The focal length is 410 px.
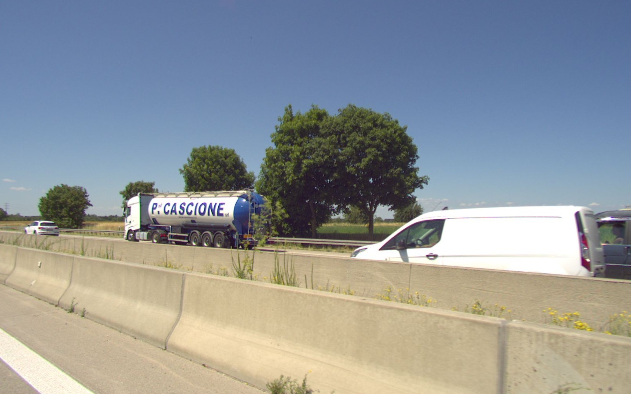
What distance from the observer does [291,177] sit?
31.3 metres

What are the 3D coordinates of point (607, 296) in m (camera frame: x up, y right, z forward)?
(-0.92, 2.79, 3.91)

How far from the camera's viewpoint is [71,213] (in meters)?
71.2

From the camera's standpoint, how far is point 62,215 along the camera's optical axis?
71.5 metres

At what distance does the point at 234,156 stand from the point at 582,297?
129ft

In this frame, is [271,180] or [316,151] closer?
[316,151]

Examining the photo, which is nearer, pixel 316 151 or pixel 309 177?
pixel 316 151

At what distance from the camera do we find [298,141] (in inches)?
1242

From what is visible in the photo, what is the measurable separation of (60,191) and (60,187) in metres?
1.71

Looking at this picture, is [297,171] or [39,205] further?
[39,205]

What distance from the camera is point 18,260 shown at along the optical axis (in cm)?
893

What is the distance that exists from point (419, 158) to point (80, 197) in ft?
209

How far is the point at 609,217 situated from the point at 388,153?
23.6 m

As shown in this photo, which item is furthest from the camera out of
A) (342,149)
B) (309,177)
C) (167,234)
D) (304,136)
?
(309,177)

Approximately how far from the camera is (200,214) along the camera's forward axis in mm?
26068

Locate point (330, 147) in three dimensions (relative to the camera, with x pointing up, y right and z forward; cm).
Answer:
(352, 106, 2988)

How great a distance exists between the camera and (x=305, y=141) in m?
31.4

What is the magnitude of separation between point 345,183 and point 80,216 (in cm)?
5682

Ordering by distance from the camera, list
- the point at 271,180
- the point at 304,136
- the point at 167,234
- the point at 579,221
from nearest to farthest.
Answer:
the point at 579,221 → the point at 167,234 → the point at 304,136 → the point at 271,180

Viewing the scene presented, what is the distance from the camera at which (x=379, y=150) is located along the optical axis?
28.5 metres

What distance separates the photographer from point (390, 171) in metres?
28.7

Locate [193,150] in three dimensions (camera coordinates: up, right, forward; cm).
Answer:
(465, -1262, 4189)

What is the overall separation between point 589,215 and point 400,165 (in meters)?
23.0
